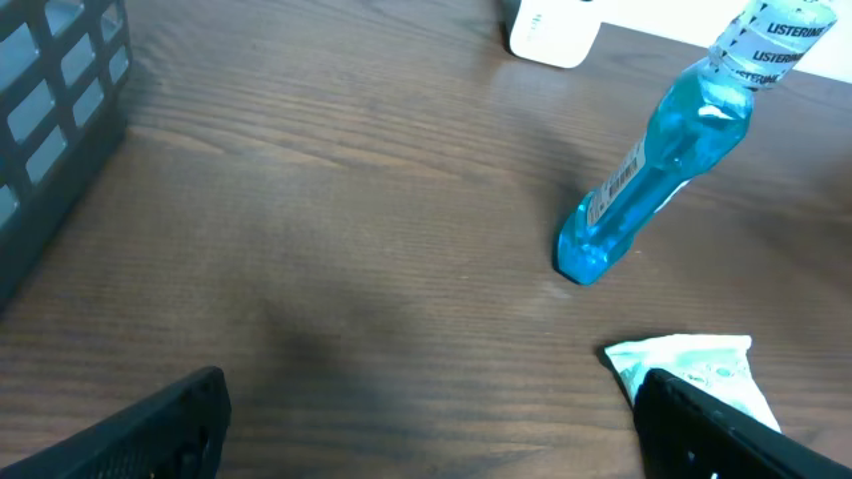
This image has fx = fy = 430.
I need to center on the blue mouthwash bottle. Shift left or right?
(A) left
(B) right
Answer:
B
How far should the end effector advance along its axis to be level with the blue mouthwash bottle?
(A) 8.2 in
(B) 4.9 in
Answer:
B
